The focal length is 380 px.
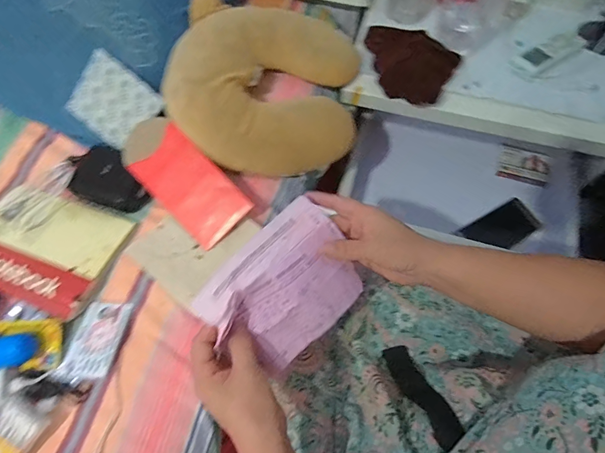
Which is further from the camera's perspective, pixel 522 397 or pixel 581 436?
pixel 522 397

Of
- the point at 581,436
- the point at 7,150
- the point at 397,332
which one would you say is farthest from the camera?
the point at 7,150

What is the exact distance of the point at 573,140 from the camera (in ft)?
1.86

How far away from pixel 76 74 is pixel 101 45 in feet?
0.21

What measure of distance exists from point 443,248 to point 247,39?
1.374 ft

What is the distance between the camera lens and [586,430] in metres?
0.25

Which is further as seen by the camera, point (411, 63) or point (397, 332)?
point (411, 63)

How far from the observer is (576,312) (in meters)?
0.35

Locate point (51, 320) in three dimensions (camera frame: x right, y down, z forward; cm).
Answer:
(-29.3, 11.0, 44.6)

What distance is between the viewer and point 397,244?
14.42 inches

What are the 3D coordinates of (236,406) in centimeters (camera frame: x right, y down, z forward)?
(-5.6, 15.3, 32.4)

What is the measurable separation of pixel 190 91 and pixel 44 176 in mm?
250

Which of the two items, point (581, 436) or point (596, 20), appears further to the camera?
point (596, 20)

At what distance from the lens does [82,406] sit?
41.9 cm

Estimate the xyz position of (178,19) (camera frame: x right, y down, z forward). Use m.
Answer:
(-0.188, -0.314, 0.577)

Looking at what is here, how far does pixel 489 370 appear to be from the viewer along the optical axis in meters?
0.40

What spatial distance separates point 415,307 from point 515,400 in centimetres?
20.1

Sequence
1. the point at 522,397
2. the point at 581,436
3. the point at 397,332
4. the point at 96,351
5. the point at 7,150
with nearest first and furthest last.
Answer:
the point at 581,436
the point at 522,397
the point at 96,351
the point at 397,332
the point at 7,150

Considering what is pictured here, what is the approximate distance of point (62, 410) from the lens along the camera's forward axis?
41.8 cm

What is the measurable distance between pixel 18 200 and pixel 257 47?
0.41m

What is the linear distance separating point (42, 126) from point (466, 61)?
0.67 meters

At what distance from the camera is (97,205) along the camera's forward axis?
1.720 feet

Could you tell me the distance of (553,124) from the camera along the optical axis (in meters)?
0.57
